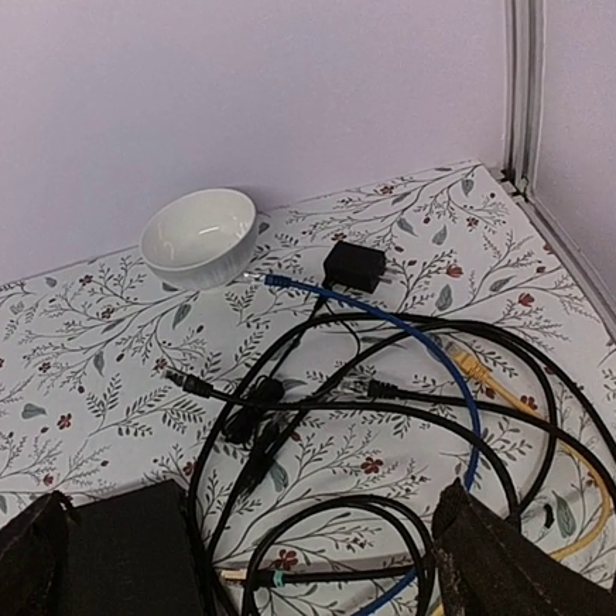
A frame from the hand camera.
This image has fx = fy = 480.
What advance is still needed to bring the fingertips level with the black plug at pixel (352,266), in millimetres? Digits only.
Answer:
328
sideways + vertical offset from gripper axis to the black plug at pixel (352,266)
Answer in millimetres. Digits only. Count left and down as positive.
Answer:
[-98, 87]
